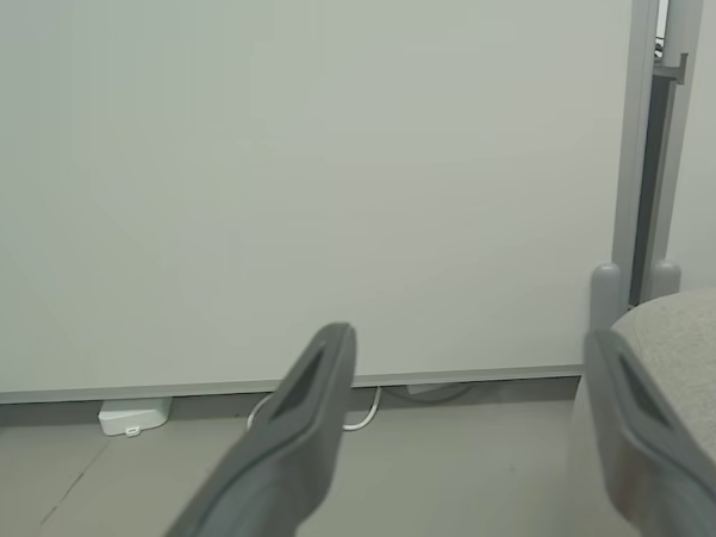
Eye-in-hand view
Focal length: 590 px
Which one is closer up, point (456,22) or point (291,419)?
Point (291,419)
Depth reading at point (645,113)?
Approximately 65.3 centimeters
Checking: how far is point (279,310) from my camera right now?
Approximately 83.6 centimeters
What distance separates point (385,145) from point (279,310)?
Approximately 27.4 centimeters
